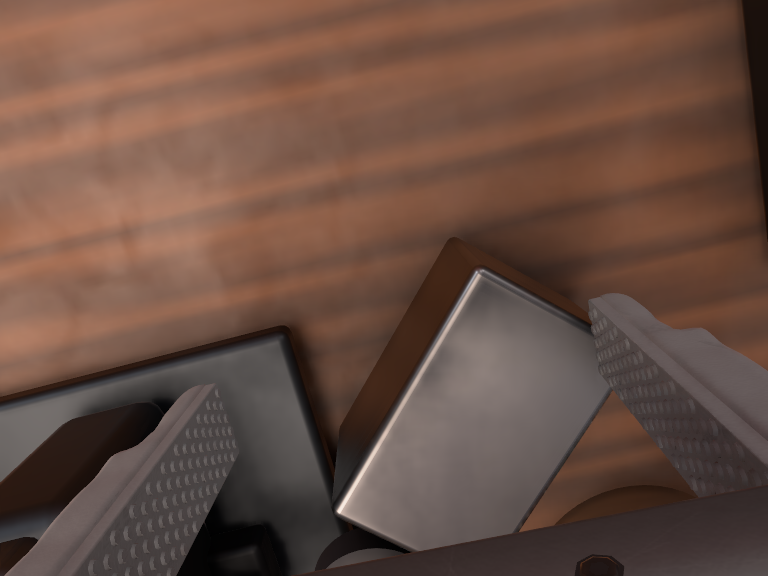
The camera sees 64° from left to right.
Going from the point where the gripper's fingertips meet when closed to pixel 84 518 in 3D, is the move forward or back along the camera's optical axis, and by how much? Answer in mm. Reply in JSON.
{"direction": "back", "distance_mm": 62}

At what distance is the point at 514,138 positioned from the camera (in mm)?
223

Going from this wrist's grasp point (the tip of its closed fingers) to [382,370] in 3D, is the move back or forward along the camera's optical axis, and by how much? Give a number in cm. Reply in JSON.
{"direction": "forward", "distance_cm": 3.7}

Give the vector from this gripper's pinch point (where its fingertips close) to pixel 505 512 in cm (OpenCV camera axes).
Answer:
(3.1, 4.2, 0.7)

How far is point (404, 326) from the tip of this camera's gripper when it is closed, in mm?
42

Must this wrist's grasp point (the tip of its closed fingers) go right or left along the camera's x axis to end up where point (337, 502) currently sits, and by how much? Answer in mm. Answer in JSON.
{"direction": "left", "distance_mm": 21}

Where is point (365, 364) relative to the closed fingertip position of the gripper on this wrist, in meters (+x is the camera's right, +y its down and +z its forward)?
(-0.014, 0.003, 0.059)

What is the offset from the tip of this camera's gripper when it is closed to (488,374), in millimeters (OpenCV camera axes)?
(24, -2, -4)

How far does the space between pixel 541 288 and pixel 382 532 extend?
3.71 inches

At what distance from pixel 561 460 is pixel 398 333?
0.237 feet

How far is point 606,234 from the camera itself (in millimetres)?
232

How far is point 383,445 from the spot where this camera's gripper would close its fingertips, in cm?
2.1

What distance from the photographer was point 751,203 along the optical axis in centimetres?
23.0

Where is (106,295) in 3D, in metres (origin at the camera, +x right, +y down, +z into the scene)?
(-0.105, 0.003, 0.234)

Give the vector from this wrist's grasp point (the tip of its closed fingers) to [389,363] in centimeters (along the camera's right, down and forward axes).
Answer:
(-0.5, -0.1, 3.2)

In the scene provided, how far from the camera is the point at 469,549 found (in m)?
0.070

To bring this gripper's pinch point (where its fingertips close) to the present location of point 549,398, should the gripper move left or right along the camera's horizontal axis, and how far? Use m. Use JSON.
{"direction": "right", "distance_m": 0.042}

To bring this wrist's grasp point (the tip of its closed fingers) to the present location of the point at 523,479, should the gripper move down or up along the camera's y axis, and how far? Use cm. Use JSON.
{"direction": "down", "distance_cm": 3.1}

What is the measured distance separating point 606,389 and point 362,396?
89 millimetres

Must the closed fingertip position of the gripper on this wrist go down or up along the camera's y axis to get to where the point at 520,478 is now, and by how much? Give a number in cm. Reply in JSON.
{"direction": "down", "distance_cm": 3.1}
